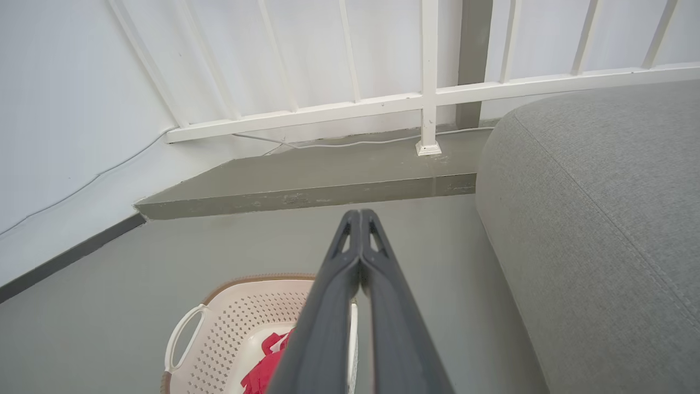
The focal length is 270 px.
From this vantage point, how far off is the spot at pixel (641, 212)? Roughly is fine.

24 cm

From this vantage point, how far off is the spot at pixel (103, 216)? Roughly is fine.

87 cm

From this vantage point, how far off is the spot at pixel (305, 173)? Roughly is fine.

89 cm

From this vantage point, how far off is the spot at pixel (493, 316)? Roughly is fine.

50 cm

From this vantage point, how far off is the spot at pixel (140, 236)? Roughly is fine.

89 cm

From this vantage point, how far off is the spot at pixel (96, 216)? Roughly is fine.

86 cm

